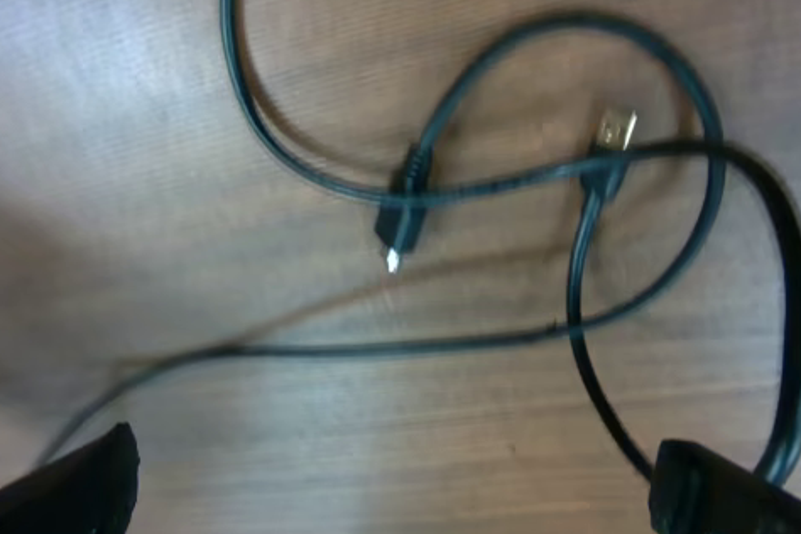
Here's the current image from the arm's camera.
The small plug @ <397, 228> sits 226 mm from the camera.
